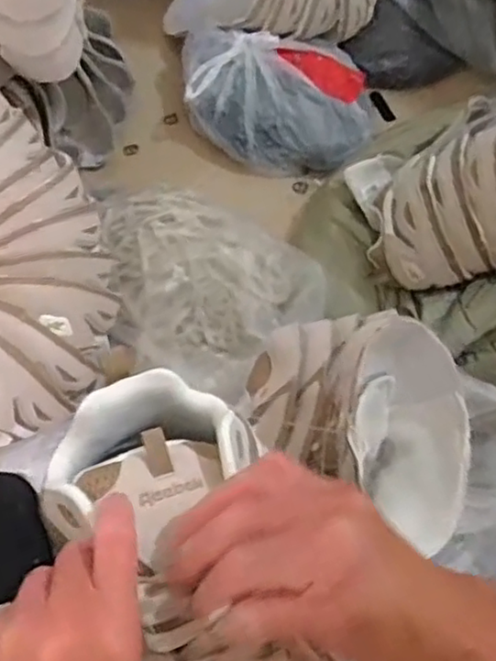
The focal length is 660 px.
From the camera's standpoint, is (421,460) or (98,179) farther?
(98,179)

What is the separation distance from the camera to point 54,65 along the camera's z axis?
74.0 centimetres

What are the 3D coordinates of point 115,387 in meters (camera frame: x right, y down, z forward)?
(-0.078, 0.033, 0.378)

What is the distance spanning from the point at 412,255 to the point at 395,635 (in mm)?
516

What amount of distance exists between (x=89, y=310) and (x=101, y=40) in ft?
1.55

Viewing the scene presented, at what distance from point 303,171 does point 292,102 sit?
95mm

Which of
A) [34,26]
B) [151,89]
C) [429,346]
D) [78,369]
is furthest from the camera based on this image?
[151,89]

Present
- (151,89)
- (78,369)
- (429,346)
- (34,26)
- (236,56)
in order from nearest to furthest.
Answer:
(429,346) → (78,369) → (34,26) → (236,56) → (151,89)

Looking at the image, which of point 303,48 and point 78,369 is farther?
point 303,48

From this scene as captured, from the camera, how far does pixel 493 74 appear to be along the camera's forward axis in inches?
38.81

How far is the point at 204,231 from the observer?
793 mm

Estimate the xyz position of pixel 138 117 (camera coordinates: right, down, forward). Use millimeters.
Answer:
(-168, -328, 994)

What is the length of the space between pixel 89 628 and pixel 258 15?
2.770ft

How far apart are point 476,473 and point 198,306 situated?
1.153 feet

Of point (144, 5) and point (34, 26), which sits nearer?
point (34, 26)

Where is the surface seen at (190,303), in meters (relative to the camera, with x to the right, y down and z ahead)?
(-0.069, -0.032, 0.779)

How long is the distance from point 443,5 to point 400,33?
0.07 meters

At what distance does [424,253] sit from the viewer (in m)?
0.71

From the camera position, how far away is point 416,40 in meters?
0.98

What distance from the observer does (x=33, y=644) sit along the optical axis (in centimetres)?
23.2

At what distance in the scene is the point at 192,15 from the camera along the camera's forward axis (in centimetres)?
100.1

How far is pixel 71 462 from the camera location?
0.36 metres

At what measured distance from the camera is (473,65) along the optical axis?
0.99 meters
